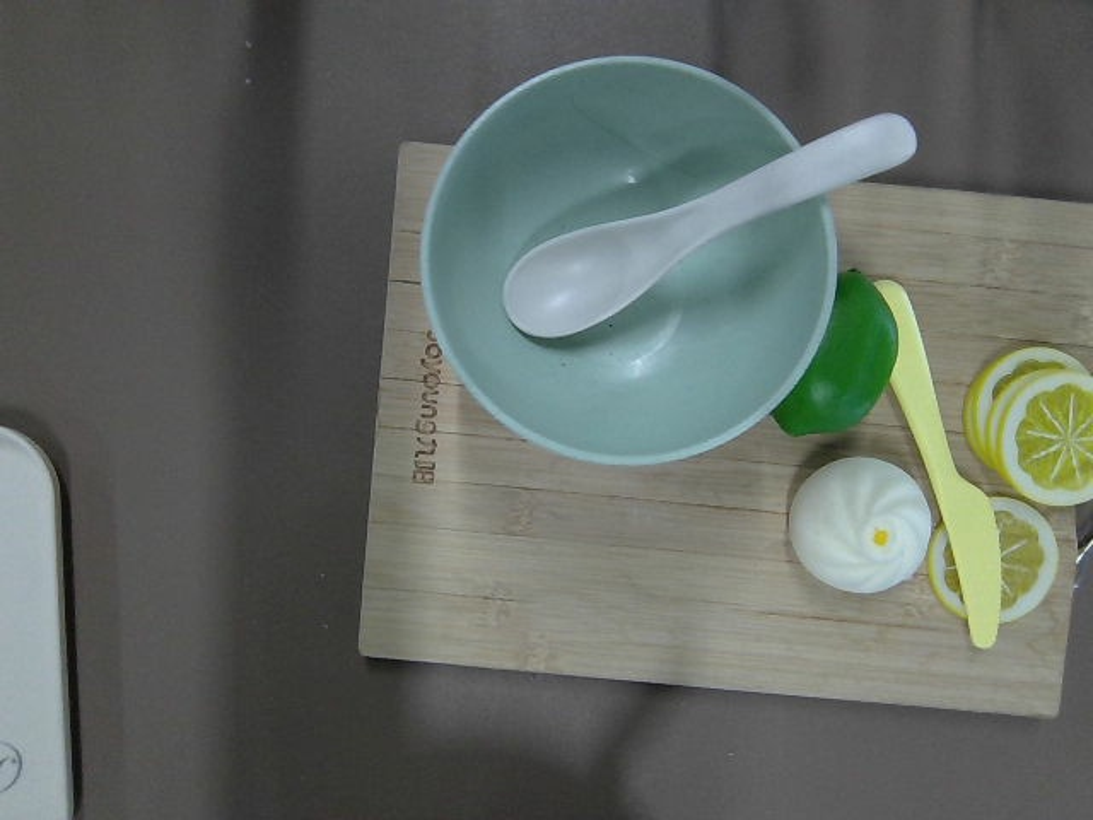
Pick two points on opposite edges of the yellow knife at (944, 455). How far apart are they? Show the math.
Real size ~ 16.5 cm
Edge pixels: (889, 282), (998, 625)
Apparent size = sqrt((998 - 889)**2 + (625 - 282)**2) = 360 px
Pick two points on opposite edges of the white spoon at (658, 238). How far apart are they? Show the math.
Real size ~ 14.6 cm
Edge pixels: (508, 314), (900, 117)
Apparent size = sqrt((900 - 508)**2 + (314 - 117)**2) = 439 px
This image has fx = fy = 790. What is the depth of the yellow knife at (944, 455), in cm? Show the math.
Distance = focal length * real size / apparent size = 790 * 16.5 / 360 = 36.2 cm
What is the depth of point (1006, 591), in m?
0.362
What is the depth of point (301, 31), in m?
0.372
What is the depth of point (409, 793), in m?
0.385
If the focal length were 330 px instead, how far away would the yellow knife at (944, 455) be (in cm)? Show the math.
Distance = focal length * real size / apparent size = 330 * 16.5 / 360 = 15.1 cm
